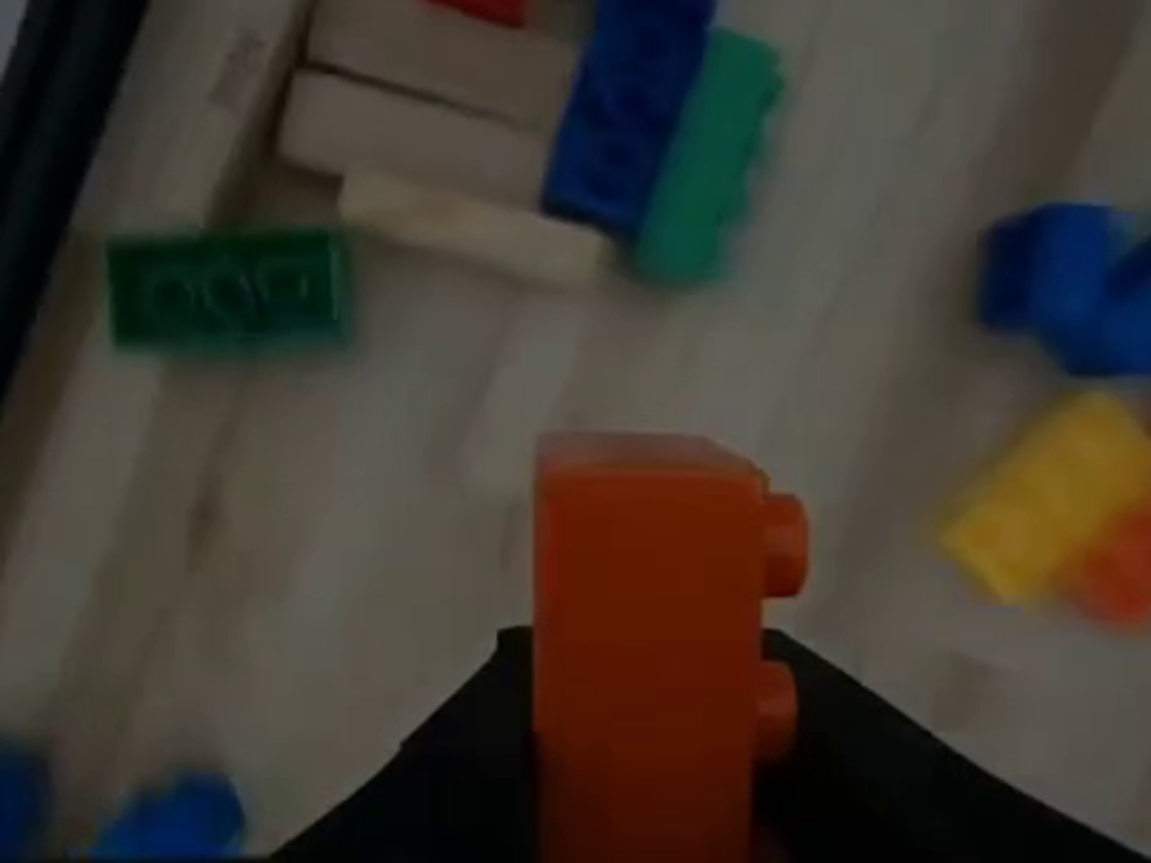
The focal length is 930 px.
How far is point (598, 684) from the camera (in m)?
0.082
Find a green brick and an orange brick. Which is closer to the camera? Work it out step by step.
Green brick: pixel (232, 292), depth ≈ 25.4 cm
Orange brick: pixel (641, 658), depth ≈ 8.1 cm
Compare the depths: 8.1 < 25.4
Closer to the camera: orange brick
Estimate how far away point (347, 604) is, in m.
0.286
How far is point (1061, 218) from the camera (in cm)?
25.3
